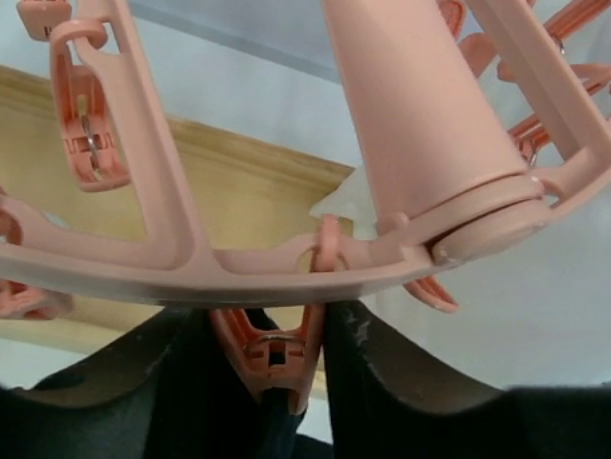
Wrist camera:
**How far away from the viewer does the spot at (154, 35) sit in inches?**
about 24.0 inches

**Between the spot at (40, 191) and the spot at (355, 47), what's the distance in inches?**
about 18.1 inches

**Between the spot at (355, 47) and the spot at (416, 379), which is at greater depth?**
the spot at (355, 47)

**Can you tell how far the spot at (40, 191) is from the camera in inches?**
about 19.3 inches

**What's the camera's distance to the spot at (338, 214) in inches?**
about 22.1 inches

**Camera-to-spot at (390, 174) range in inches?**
about 4.5 inches

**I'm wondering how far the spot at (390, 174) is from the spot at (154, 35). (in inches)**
about 22.8 inches

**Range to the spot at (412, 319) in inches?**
about 18.0 inches

